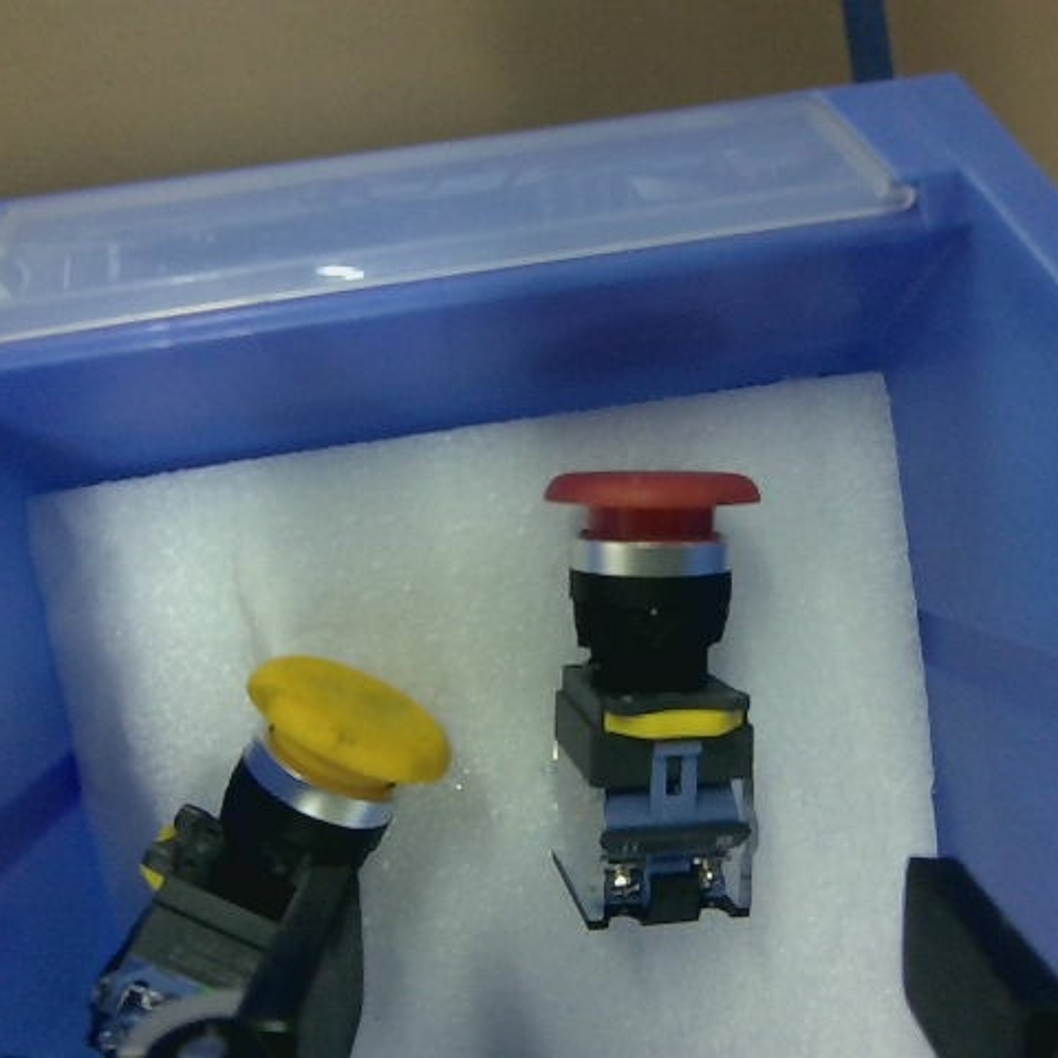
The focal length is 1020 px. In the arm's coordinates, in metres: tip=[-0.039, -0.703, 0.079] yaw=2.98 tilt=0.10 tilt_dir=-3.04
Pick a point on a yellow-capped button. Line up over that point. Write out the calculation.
Yellow-capped button: at (347, 728)
Where the gripper would land: (614, 869)
Error right in the picture ≈ -0.044 m
Error up in the picture ≈ 0.024 m
Picture right, in the arm's axes = (cos(yaw), sin(yaw)) = (cos(2.98), sin(2.98)) = (-0.987, 0.161)
Picture up, in the arm's axes = (-sin(yaw), cos(yaw)) = (-0.161, -0.987)
Move = error right * picture right + error up * picture up = -0.044 * (-0.987, 0.161) + 0.024 * (-0.161, -0.987) = (0.040, -0.031) m
Target = tip + move = (-0.039, -0.703) + (0.040, -0.031) = (0.001, -0.734) m
Length of the move = sqrt(0.040^2 + (-0.031)^2) = 0.051 m
Already lined up (within 0.02 m)? 0.051 >= 0.02, so no
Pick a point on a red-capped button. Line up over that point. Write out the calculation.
Red-capped button: at (635, 505)
Where the gripper would land: (614, 869)
Error right in the picture ≈ 0.005 m
Error up in the picture ≈ 0.062 m
Picture right, in the arm's axes = (cos(yaw), sin(yaw)) = (cos(2.98), sin(2.98)) = (-0.987, 0.161)
Picture up, in the arm's axes = (-sin(yaw), cos(yaw)) = (-0.161, -0.987)
Move = error right * picture right + error up * picture up = 0.005 * (-0.987, 0.161) + 0.062 * (-0.161, -0.987) = (-0.015, -0.060) m
Target = tip + move = (-0.039, -0.703) + (-0.015, -0.060) = (-0.054, -0.763) m
Length of the move = sqrt((-0.015)^2 + (-0.060)^2) = 0.062 m
Already lined up (within 0.02 m)? 0.062 >= 0.02, so no
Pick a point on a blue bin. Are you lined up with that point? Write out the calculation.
Blue bin: at (845, 230)
Where the gripper would land: (614, 869)
Error right in the picture ≈ 0.039 m
Error up in the picture ≈ 0.107 m
Picture right, in the arm's axes = (cos(yaw), sin(yaw)) = (cos(2.98), sin(2.98)) = (-0.987, 0.161)
Picture up, in the arm's axes = (-sin(yaw), cos(yaw)) = (-0.161, -0.987)
Move = error right * picture right + error up * picture up = 0.039 * (-0.987, 0.161) + 0.107 * (-0.161, -0.987) = (-0.056, -0.099) m
Target = tip + move = (-0.039, -0.703) + (-0.056, -0.099) = (-0.095, -0.802) m
Length of the move = sqrt((-0.056)^2 + (-0.099)^2) = 0.114 m
Lined up (within 0.02 m)? 0.114 >= 0.02, so no
